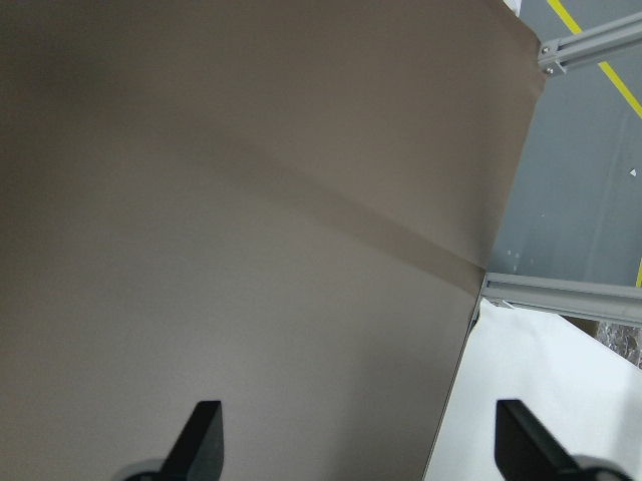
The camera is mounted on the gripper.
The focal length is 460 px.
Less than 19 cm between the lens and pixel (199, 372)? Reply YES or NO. NO.
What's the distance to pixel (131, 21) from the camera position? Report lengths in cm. 32.2
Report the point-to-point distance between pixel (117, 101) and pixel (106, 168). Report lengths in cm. 4.7
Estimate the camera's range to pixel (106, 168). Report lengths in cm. 31.2
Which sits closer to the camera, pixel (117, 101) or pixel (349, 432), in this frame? pixel (117, 101)
